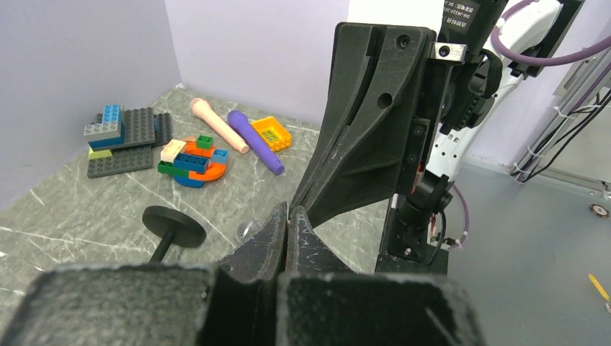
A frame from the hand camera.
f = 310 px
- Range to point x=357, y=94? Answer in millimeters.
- 175 mm.
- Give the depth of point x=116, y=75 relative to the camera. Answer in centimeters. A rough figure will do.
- Roughly 75 cm from the viewpoint.
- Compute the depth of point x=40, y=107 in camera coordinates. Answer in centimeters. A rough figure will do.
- I'd estimate 61 cm.
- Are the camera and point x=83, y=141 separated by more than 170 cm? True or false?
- False
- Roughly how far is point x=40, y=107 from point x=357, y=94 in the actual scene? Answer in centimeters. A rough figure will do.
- Around 71 cm, point to point.
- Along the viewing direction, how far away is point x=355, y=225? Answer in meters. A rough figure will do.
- 0.63 m, roughly.
